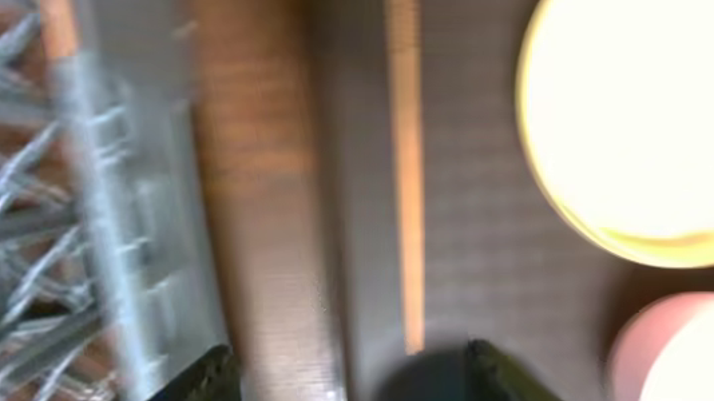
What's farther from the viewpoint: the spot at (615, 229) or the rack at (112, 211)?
spot at (615, 229)
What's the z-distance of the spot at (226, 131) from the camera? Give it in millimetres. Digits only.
234
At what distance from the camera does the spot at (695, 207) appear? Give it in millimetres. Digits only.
252
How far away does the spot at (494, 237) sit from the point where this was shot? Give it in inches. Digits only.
9.7
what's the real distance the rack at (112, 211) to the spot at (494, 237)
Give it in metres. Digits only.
0.191
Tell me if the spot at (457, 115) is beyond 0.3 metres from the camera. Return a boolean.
False
